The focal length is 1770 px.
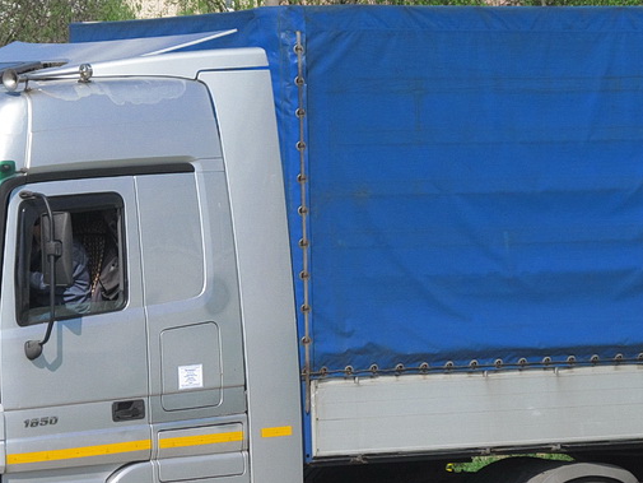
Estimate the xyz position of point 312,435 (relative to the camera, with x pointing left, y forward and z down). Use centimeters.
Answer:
(5, 1001, 110)

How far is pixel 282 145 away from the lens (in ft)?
33.2

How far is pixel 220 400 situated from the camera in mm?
9680

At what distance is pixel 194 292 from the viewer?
9588mm

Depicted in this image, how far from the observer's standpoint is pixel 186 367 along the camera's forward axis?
31.3ft

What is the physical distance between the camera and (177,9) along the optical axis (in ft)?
195

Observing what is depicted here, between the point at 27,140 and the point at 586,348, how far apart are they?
3716 mm

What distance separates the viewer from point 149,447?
935 cm

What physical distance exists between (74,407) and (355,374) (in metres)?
1.85

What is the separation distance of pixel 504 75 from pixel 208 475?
3017 millimetres

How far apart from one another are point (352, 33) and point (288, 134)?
0.71m

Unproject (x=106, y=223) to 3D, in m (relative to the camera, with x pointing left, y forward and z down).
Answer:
(1.14, 9.39, -0.10)

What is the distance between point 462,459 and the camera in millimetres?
10465

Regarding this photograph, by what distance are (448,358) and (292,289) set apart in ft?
3.53

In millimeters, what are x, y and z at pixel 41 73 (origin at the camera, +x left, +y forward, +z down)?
(1516, 9567, -910)

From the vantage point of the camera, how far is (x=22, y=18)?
26550 millimetres

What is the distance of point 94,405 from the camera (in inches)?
359

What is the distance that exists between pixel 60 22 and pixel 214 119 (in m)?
19.5

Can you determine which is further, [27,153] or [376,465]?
[376,465]

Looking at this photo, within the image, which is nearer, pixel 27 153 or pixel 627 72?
pixel 27 153
